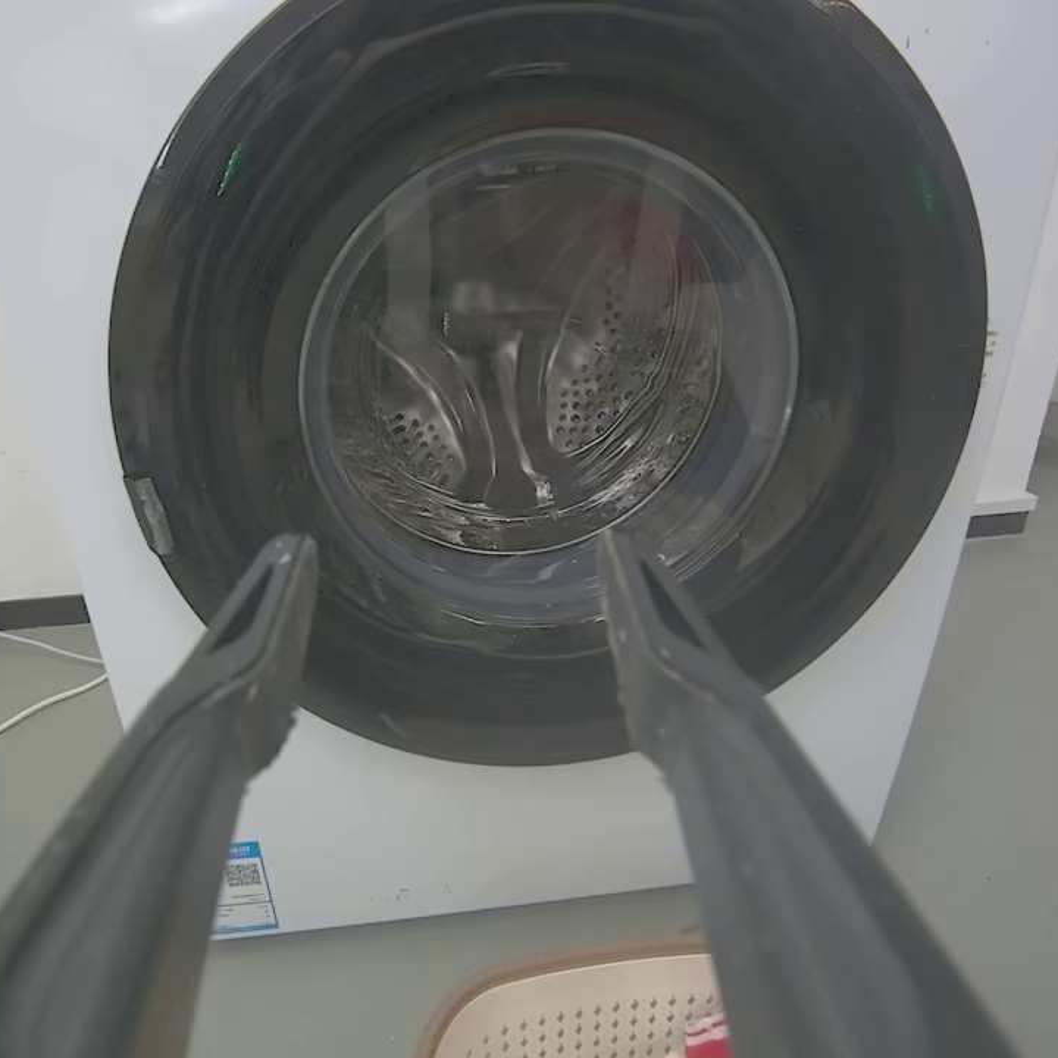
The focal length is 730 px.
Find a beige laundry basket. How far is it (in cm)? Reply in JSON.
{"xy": [610, 1001], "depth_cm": 48.1}
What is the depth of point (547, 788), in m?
0.57
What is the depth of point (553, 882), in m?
0.62
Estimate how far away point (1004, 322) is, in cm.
44.3
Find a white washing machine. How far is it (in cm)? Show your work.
Location: (517, 284)
Endpoints: (49, 466), (979, 466)
Size in pixels = 979 - 49 = 930 px
Real size: about 59.8 cm
Depth = focal length * real size / size in pixels = 730 * 59.8 / 930 = 46.9 cm
